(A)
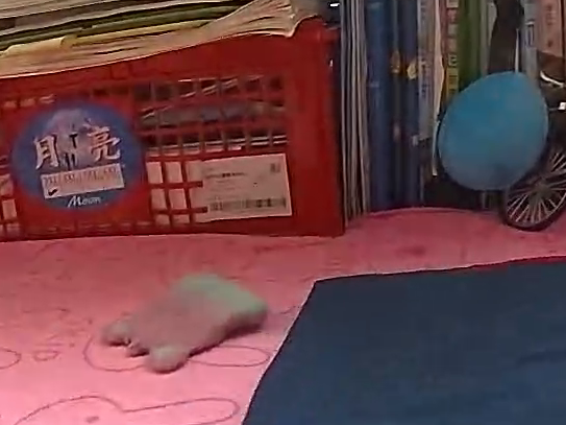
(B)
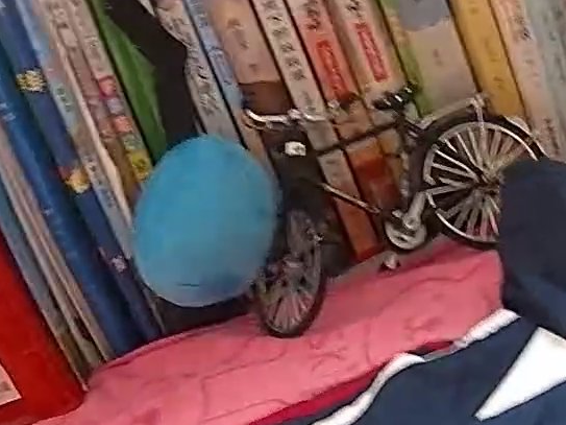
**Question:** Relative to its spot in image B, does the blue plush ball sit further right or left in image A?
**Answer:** right

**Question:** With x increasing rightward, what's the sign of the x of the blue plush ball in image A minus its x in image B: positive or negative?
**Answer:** positive

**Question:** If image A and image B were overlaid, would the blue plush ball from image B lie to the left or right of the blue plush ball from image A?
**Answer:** left

